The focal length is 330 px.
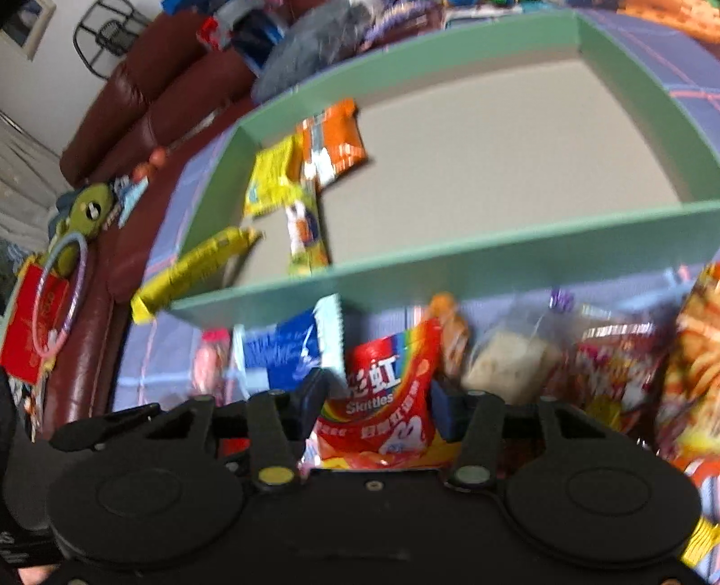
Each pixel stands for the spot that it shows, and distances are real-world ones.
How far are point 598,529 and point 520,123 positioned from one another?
258 millimetres

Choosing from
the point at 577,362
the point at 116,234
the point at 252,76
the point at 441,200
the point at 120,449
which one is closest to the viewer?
the point at 120,449

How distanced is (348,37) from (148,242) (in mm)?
633

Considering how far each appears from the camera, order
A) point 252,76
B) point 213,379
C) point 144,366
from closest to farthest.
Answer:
point 213,379 → point 144,366 → point 252,76

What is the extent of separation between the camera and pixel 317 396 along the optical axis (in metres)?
0.118

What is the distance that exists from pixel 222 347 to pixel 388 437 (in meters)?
0.176

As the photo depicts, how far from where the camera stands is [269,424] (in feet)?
0.242

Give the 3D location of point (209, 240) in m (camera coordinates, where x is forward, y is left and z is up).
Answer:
(0.282, 0.152, 0.053)

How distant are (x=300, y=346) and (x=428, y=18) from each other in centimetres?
57.8

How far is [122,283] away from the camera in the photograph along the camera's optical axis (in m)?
0.770

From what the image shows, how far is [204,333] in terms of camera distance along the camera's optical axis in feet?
0.871

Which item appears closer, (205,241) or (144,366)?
(205,241)

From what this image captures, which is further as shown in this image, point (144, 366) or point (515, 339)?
point (144, 366)

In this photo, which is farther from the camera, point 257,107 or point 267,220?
point 257,107

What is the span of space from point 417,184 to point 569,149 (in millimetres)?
114

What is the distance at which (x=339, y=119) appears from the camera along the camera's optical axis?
0.280 m

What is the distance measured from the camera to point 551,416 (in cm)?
7.4

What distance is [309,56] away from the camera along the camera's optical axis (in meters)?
0.404

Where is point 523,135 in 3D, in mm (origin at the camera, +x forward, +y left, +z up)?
(208, -110, 119)

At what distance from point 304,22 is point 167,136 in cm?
84.0

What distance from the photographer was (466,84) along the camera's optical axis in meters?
0.260

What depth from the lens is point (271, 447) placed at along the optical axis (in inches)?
2.51

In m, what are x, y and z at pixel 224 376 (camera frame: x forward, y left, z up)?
(0.243, 0.118, -0.063)
